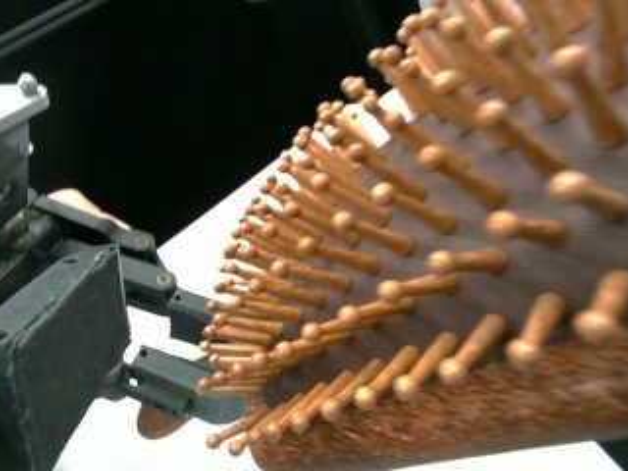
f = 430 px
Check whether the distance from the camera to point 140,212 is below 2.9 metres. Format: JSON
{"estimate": true}
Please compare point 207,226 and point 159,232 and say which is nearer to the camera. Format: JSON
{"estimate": "point 207,226"}
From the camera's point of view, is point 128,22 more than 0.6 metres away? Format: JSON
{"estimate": true}
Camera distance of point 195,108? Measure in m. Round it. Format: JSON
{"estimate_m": 1.3}
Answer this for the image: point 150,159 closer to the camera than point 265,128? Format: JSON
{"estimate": true}
